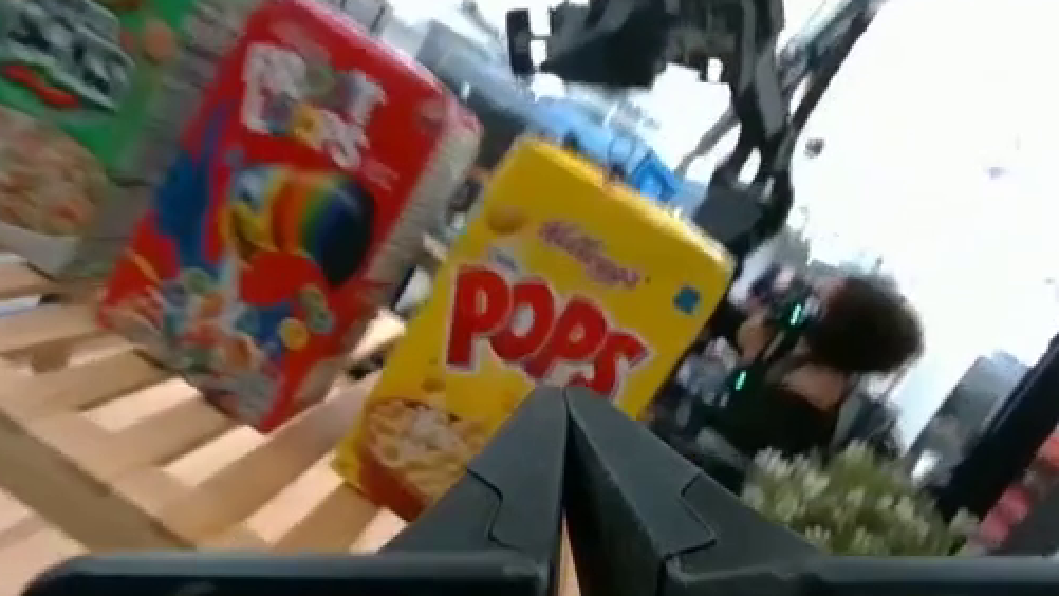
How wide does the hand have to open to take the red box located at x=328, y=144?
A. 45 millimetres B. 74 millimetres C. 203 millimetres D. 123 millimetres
B. 74 millimetres
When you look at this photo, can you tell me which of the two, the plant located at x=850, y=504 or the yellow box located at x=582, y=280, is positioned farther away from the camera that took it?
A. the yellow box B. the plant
B. the plant
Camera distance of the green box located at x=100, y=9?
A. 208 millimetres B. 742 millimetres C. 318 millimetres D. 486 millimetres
A. 208 millimetres
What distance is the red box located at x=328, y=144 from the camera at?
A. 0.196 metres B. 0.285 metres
A. 0.196 metres
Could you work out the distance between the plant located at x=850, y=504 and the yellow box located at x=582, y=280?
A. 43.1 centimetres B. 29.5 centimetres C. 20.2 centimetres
A. 43.1 centimetres
